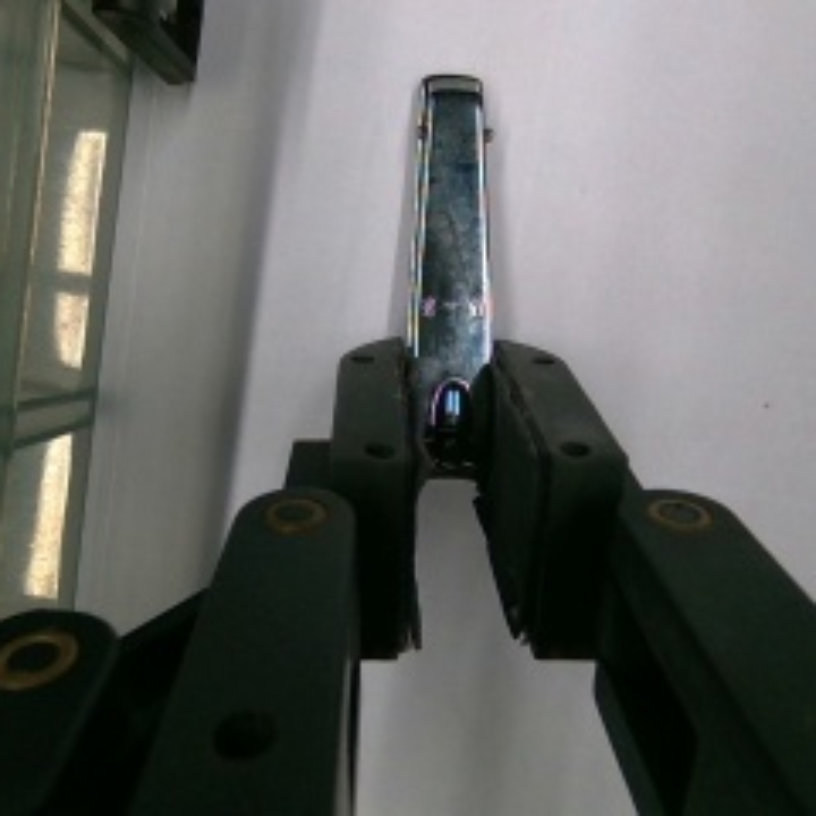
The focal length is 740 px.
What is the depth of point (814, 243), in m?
0.107
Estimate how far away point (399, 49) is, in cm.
10.4
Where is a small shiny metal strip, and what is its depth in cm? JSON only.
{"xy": [450, 205], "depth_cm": 9.0}
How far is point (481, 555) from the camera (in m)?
0.111
